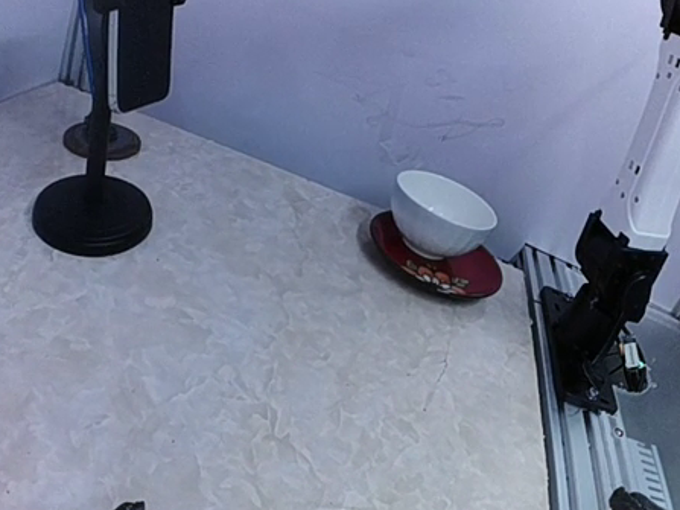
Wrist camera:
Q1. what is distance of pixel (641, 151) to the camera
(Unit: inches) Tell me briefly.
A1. Seen from the camera, pixel (641, 151) lies at a depth of 16.2 inches.

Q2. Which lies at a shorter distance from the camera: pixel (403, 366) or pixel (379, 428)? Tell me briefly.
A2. Of pixel (403, 366) and pixel (379, 428), the shallower in depth is pixel (379, 428).

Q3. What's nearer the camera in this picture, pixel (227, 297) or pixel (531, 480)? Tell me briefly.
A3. In the comparison between pixel (227, 297) and pixel (531, 480), the closer to the camera is pixel (531, 480).

